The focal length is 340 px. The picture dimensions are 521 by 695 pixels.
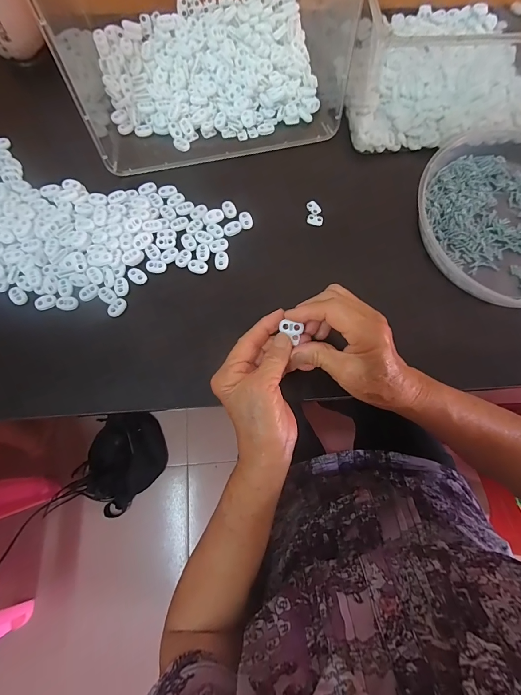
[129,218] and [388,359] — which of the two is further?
[129,218]

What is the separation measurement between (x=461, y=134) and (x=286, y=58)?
0.788 ft

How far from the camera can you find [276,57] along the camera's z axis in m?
0.425

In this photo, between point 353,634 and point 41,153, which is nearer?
point 353,634

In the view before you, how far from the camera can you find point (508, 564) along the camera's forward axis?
10.78 inches

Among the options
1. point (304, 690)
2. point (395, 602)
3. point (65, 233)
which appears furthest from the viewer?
point (65, 233)

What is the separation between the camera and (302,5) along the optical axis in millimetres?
420

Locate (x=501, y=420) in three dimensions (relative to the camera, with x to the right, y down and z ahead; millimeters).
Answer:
(218, 66, 303)

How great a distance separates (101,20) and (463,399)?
67.7 centimetres

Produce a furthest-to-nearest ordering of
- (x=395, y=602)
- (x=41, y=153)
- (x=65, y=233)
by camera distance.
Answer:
(x=41, y=153) → (x=65, y=233) → (x=395, y=602)

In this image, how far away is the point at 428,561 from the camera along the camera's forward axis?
0.277 metres

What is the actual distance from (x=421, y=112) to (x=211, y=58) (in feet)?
0.912

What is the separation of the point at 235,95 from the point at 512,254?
0.398 meters

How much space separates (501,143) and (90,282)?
554 millimetres

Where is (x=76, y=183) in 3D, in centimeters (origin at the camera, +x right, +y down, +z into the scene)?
(-22.2, -19.8, 40.6)

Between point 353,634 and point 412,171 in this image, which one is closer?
point 353,634

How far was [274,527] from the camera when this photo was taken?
420mm

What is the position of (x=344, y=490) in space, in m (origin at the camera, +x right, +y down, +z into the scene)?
(0.102, 0.174, 0.408)

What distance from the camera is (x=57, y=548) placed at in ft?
3.343

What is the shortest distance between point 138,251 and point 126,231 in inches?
1.07

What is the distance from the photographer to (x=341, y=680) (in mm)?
202

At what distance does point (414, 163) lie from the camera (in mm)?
440

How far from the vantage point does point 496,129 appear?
1.374ft
